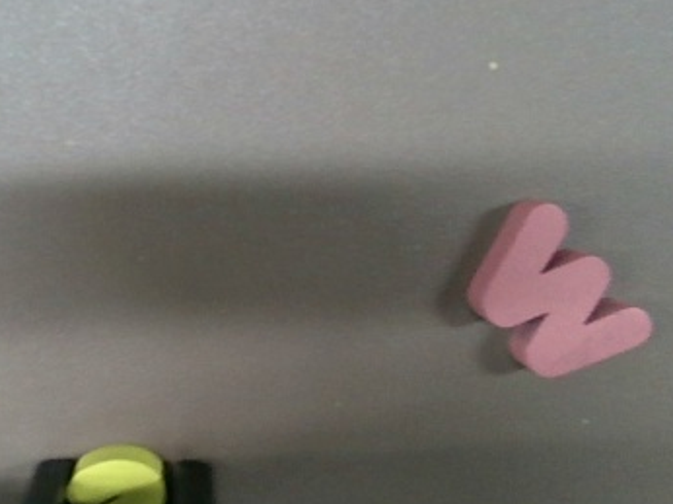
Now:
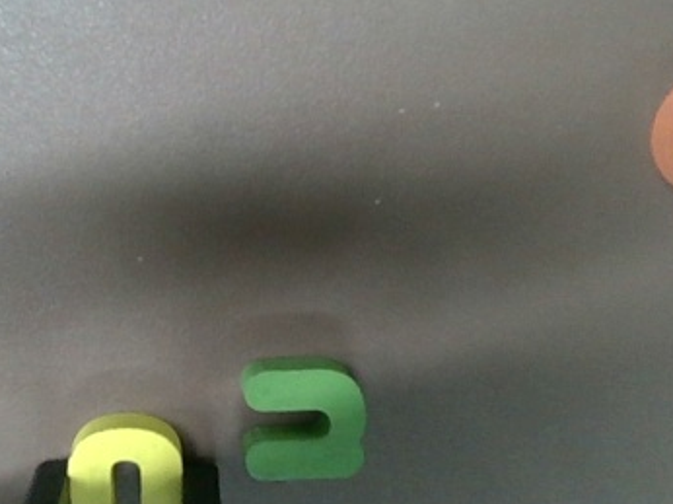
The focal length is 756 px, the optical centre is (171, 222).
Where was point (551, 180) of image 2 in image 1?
out of view
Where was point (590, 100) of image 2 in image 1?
out of view
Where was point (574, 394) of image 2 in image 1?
out of view
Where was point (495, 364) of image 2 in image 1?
out of view
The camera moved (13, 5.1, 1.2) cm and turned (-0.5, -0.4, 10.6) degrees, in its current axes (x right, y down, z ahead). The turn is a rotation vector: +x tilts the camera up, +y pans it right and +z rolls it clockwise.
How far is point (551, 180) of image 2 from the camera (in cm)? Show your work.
Same point in image 1: out of view, so can't triangulate
Estimated depth ~ 15.1 cm
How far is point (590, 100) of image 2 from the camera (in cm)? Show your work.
Same point in image 1: out of view, so can't triangulate
Estimated depth ~ 14.8 cm
